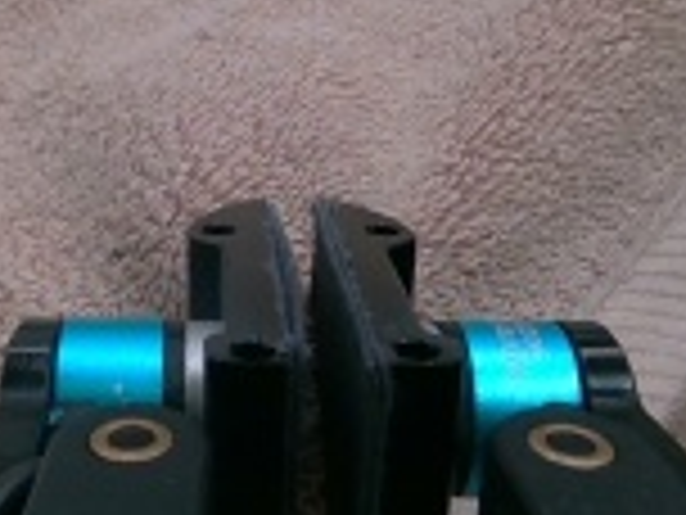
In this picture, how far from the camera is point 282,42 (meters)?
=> about 0.193 m
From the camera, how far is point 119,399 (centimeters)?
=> about 8.4 cm
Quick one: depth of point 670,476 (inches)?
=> about 2.8 in
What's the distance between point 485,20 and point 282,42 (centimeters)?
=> about 4.0 cm
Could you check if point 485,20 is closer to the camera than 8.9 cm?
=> no
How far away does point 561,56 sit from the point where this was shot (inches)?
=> about 7.3 in
